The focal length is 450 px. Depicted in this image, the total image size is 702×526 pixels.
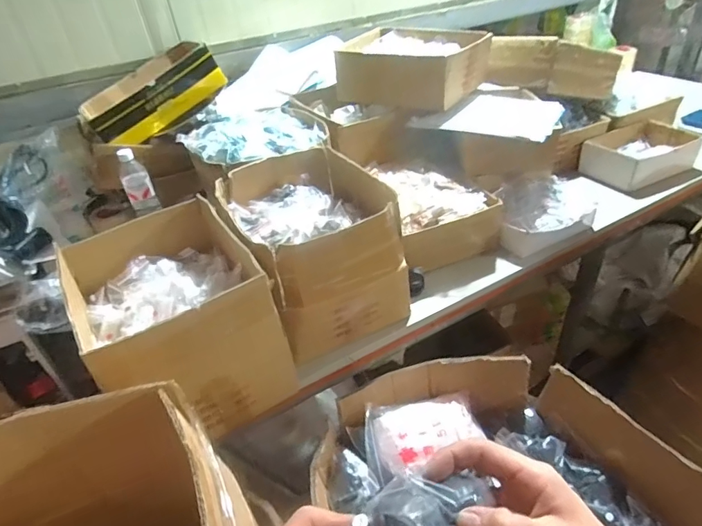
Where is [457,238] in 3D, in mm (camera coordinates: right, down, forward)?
(244, -56, 1021)

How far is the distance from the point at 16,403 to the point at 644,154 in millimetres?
1752

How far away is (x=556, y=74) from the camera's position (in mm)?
1197

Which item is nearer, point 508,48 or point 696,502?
point 696,502

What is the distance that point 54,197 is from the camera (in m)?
1.197

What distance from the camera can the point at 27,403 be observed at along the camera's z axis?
1.159 metres

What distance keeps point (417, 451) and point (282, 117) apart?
799mm

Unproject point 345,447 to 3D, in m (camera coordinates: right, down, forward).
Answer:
(-0.010, 0.308, 0.744)

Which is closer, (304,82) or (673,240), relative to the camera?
(304,82)

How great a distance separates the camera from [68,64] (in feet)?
3.937

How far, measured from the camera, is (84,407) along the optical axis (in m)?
0.463

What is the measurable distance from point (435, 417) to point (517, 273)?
0.365 meters

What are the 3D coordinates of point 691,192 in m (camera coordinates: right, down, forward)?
(0.902, -0.188, 1.181)

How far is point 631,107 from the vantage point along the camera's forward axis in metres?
1.291

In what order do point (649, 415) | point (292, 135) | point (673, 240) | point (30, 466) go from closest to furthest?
point (30, 466) < point (292, 135) < point (649, 415) < point (673, 240)

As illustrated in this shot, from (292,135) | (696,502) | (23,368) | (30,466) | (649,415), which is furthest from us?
(649,415)

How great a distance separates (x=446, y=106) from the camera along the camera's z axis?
40.69 inches

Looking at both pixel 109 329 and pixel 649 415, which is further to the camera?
pixel 649 415

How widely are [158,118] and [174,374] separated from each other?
0.781 m

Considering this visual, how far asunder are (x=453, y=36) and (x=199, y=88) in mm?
676

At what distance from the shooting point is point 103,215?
47.72 inches

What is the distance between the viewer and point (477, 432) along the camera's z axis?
750 millimetres

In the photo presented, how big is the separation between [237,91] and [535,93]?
0.806 meters
